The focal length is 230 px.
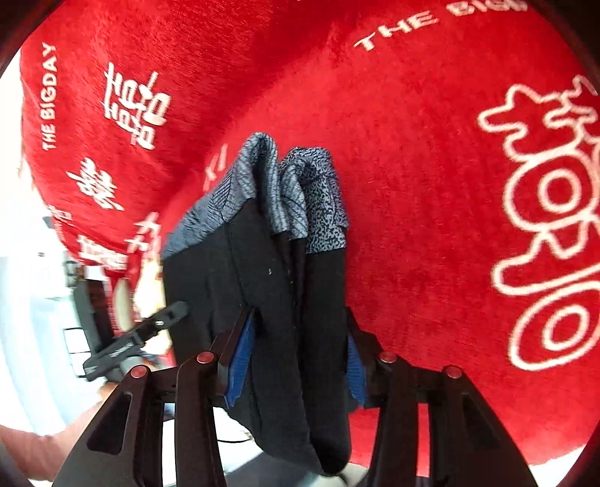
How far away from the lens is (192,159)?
39.6cm

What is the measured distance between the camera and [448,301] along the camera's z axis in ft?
0.36

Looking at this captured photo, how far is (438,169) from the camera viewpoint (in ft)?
0.37

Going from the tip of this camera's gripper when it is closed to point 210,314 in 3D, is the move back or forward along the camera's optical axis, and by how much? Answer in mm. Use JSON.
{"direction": "forward", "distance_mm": 58}

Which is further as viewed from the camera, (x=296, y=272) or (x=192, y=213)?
(x=192, y=213)

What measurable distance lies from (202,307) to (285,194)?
147 mm

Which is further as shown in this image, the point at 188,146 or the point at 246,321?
the point at 188,146

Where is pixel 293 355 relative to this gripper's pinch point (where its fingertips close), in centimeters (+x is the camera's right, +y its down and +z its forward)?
(-0.2, 0.9, -3.0)

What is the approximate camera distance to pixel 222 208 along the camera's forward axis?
127 mm

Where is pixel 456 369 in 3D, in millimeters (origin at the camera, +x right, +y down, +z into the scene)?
(60, 42, 63)

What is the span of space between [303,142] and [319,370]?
0.624ft

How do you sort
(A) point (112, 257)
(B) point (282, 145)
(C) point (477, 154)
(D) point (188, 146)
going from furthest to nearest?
(A) point (112, 257) > (D) point (188, 146) > (B) point (282, 145) > (C) point (477, 154)

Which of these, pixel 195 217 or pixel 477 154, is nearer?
pixel 477 154

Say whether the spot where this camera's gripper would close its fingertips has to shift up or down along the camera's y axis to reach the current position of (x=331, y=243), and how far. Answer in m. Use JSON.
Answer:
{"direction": "up", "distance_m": 0.042}

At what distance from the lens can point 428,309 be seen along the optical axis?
0.388 feet

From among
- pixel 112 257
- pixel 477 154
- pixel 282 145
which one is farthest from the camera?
pixel 112 257

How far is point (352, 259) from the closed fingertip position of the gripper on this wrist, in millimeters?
59

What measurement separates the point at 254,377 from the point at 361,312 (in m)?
0.08

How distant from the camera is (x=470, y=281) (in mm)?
101

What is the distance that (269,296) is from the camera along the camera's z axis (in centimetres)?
10.6

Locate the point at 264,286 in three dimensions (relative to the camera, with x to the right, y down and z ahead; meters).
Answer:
(-0.014, 0.014, 0.107)

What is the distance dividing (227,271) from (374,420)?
6.17 inches

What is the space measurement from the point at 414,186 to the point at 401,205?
0.049ft

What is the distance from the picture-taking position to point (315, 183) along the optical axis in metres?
0.11

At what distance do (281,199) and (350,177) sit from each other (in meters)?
0.08

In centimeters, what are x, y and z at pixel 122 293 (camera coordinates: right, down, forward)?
(-112.6, 24.2, 119.1)

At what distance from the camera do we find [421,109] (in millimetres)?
117
